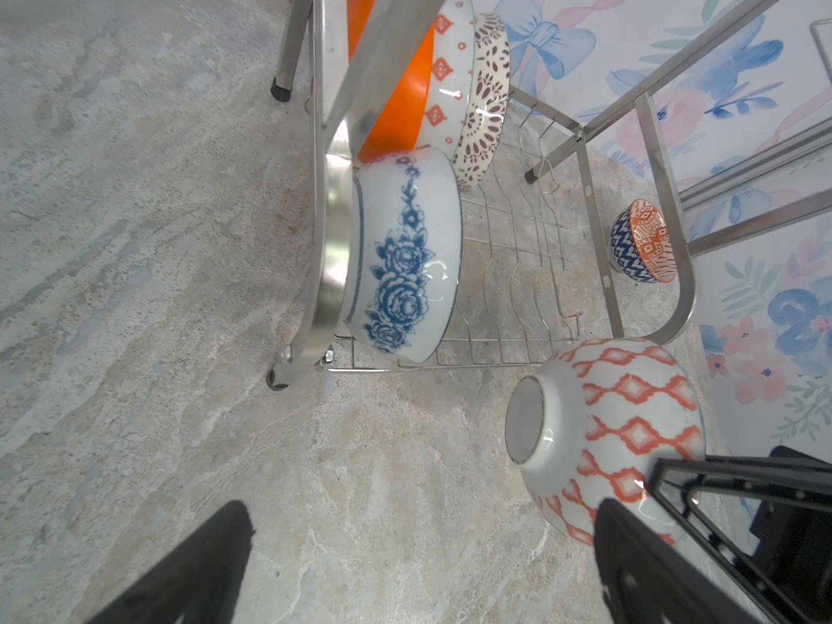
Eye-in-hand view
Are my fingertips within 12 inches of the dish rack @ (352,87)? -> yes
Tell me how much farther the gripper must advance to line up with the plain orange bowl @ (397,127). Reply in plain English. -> About 7.3 inches.
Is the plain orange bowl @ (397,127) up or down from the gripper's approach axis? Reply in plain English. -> In the tool frame, the vertical direction toward the plain orange bowl @ (397,127) is up.
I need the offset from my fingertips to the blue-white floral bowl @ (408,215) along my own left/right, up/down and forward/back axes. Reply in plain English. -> 0.2 inches left, 2.1 inches up and 4.0 inches forward in the gripper frame.
